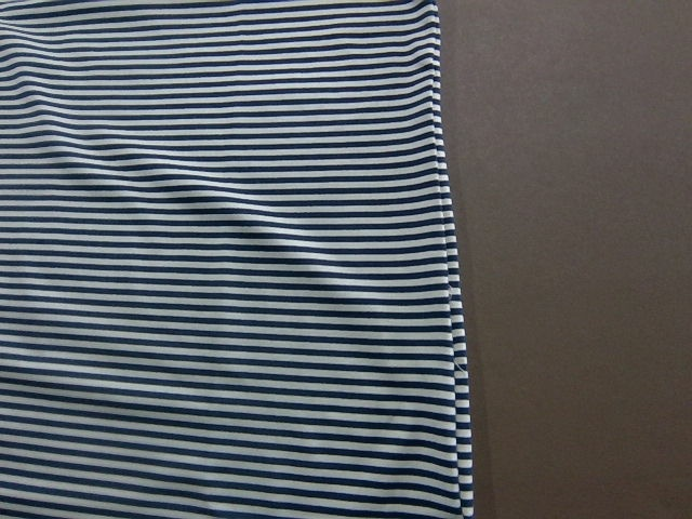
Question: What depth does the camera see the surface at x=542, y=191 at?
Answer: Its depth is about 245 millimeters.

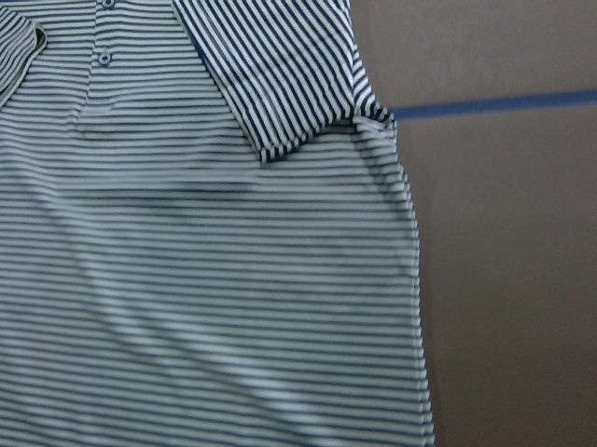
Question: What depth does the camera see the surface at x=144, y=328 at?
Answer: Its depth is about 303 millimeters.

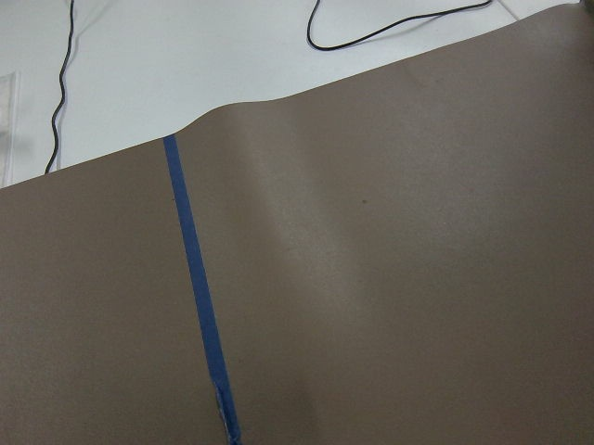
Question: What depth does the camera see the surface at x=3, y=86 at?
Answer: Its depth is about 572 millimeters.

